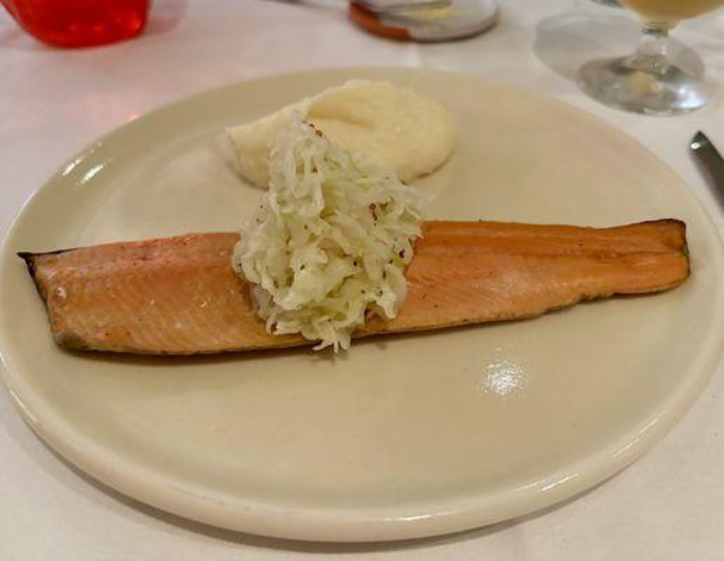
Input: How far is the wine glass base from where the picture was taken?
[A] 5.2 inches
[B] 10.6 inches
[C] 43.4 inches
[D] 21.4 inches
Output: D
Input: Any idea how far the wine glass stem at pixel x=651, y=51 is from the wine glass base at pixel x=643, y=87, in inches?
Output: 0.8 inches
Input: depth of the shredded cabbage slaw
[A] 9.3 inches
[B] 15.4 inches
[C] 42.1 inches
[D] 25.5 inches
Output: B
